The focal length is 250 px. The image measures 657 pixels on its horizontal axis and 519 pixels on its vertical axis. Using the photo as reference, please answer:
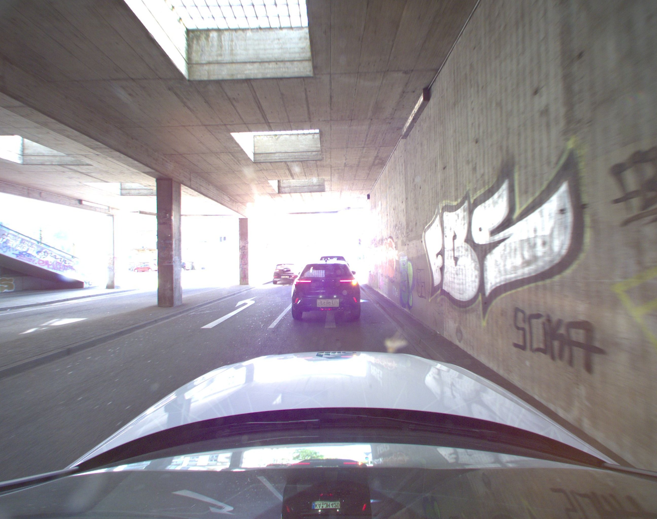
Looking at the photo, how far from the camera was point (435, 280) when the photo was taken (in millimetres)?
4841

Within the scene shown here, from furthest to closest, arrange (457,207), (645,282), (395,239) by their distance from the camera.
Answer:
1. (395,239)
2. (457,207)
3. (645,282)

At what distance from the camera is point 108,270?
48.7 feet

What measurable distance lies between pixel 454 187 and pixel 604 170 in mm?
2290

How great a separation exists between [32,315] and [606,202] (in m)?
13.1

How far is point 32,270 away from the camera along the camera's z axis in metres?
13.0

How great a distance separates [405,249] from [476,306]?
10.9 feet

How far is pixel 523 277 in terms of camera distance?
8.56 ft

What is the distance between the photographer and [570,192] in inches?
82.8

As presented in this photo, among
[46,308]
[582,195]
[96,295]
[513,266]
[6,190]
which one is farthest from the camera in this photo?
[96,295]

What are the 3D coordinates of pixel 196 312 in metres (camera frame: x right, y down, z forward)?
(-4.12, 1.61, 7.43)

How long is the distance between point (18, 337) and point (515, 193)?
9123 millimetres

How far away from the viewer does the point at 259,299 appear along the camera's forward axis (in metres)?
9.57

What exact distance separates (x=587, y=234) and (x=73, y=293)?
19.5 metres

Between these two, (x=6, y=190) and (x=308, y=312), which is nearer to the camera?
(x=308, y=312)

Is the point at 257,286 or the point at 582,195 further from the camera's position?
the point at 257,286

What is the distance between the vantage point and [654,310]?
156 cm

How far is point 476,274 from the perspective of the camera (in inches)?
137

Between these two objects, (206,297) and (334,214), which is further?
(334,214)

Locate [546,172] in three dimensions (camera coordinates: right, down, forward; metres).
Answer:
(2.02, -0.80, 2.33)

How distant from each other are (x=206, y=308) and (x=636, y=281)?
29.2ft

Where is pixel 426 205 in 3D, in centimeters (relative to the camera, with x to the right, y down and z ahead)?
(200, -112, 524)

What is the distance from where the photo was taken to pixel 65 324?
244 inches
